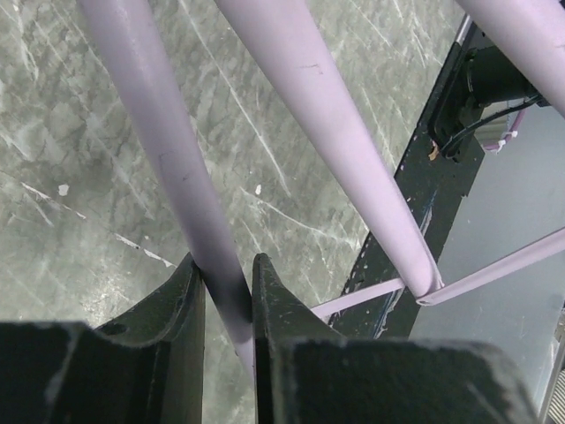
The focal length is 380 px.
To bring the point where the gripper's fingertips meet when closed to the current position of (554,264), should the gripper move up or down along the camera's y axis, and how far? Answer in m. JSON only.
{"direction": "down", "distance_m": 0.069}

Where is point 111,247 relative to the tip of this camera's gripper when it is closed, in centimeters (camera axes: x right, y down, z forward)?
(-9.4, 0.5, 9.4)

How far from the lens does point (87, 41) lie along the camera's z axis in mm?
226

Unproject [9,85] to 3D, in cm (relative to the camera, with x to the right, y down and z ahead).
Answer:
(-15.5, -7.2, 20.3)

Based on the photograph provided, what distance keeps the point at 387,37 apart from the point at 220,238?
0.353m

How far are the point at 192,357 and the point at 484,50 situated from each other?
0.481 metres

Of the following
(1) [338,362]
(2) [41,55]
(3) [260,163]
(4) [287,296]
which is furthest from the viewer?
(3) [260,163]

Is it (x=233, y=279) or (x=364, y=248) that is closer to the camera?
(x=233, y=279)

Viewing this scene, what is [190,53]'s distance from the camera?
0.267 metres

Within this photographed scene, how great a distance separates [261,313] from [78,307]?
0.638 ft

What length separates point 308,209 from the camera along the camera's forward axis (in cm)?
34.1

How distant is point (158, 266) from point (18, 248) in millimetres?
87

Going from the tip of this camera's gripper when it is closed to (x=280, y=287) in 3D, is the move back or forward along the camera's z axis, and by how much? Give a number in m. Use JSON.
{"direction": "back", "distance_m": 0.043}

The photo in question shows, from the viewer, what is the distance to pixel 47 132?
0.708ft

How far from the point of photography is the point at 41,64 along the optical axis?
0.212 meters

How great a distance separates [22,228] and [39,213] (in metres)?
0.012

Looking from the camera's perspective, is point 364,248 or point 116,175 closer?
point 116,175

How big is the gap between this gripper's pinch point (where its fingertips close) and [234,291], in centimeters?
2.8

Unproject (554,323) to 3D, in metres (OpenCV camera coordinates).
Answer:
(0.461, 0.190, 0.682)

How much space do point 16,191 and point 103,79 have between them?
0.087 m

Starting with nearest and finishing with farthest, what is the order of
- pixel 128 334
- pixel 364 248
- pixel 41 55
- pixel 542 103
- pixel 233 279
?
pixel 128 334, pixel 233 279, pixel 41 55, pixel 364 248, pixel 542 103

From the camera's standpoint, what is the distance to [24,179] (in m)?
0.210

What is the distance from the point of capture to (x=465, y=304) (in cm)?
50.1

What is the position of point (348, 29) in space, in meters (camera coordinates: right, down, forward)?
(0.059, -0.167, 0.355)

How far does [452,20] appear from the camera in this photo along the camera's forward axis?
0.451 meters

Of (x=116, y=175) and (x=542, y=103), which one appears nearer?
(x=116, y=175)

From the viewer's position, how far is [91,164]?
0.232 metres
